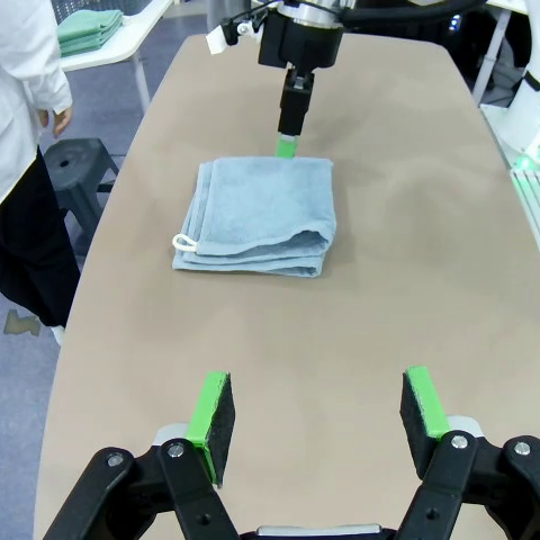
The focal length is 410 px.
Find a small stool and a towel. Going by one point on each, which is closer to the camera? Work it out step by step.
Small stool: at (77, 162), depth ≈ 121.9 cm
Towel: at (262, 216), depth ≈ 50.5 cm
Comparison: 50.5 < 121.9
Answer: towel
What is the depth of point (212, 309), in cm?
43.4
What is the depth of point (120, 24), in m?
0.86
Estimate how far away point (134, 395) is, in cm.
37.6
